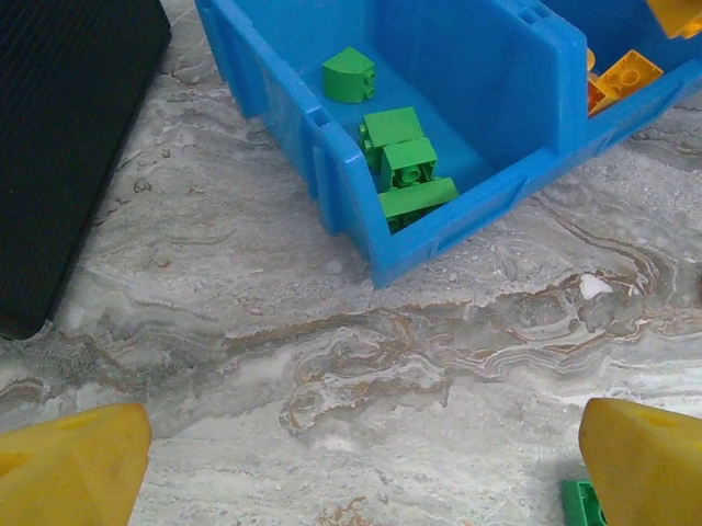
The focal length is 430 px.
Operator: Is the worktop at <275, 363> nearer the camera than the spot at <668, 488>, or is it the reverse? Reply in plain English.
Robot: Between the worktop at <275, 363> and the spot at <668, 488>, the lens is nearest to the spot at <668, 488>.
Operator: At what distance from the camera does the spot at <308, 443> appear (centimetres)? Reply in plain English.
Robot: The camera sees the spot at <308, 443> at a depth of 25.3 cm.
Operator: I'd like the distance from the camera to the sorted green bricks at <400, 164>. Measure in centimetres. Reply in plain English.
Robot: From where the picture was taken, the sorted green bricks at <400, 164> is about 27.9 cm away.
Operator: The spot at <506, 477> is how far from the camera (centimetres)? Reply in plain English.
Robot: The camera sees the spot at <506, 477> at a depth of 24.4 cm.
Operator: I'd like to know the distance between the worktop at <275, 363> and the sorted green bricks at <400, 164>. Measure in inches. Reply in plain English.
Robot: Measured point to point, the worktop at <275, 363> and the sorted green bricks at <400, 164> are 5.9 in apart.
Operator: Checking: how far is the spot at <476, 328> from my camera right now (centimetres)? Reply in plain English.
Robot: Along the camera's viewing axis, the spot at <476, 328> is 28.3 cm out.
